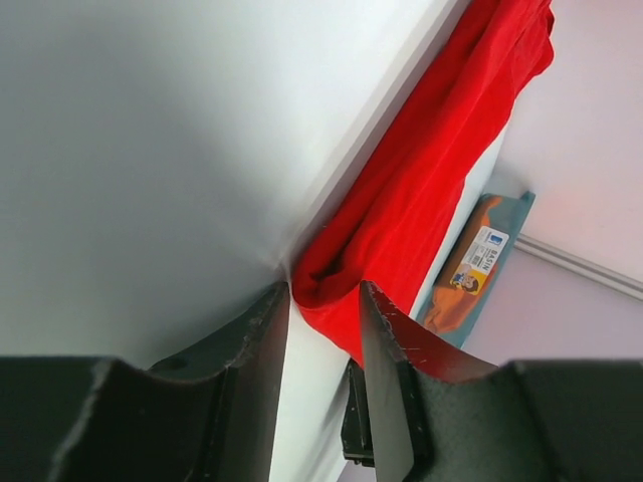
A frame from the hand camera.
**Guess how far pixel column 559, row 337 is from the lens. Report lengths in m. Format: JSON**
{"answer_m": 0.805}

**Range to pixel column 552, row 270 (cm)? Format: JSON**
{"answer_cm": 86.0}

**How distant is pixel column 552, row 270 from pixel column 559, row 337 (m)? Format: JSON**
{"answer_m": 0.147}

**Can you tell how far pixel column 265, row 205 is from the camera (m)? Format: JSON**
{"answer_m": 0.117}

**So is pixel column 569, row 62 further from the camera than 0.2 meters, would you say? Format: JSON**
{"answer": true}

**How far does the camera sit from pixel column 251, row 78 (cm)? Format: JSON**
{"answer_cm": 8.9}

